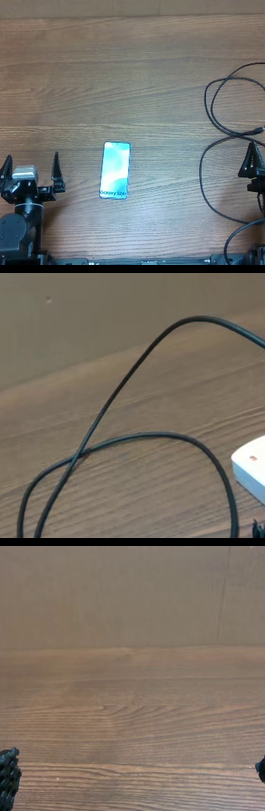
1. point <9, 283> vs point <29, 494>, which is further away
point <9, 283>
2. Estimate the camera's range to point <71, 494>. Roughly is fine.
approximately 380 mm
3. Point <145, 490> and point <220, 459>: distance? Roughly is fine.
approximately 74 mm
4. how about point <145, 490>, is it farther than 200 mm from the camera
yes
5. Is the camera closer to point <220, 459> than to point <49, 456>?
yes
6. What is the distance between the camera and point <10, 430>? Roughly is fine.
approximately 508 mm
